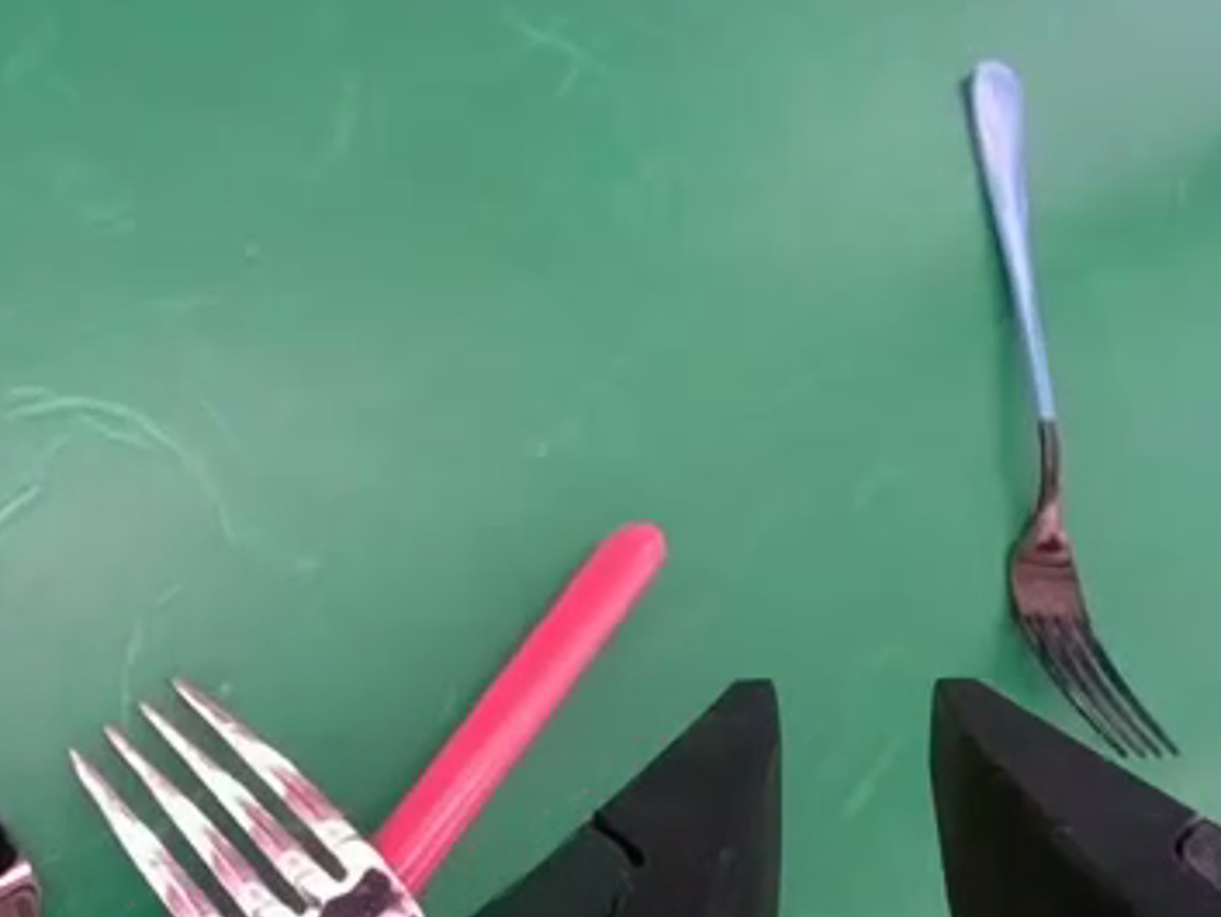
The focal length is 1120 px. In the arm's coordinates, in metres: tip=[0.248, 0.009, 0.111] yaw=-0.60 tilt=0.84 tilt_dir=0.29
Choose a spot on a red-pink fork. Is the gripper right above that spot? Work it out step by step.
Red-pink fork: pixel (520, 718)
Where the gripper would land: (479, 781)
Gap right in the image ≈ 0.006 m
Gap up in the image ≈ 0.010 m
Image right, in the arm's axes = (cos(yaw), sin(yaw)) = (cos(-0.60), sin(-0.60)) = (0.825, -0.565)
Image up, in the arm's axes = (-sin(yaw), cos(yaw)) = (0.565, 0.825)
Move = gap right × image right + gap up × image up = 0.006 × (0.825, -0.565) + 0.010 × (0.565, 0.825) = (0.011, 0.005) m
New position = tip + move = (0.248, 0.009) + (0.011, 0.005) = (0.259, 0.014) m
Length of the move = √(0.011² + 0.005²) = 0.012 m
Lined up (within 0.02 m)? 0.012 < 0.02, so yes
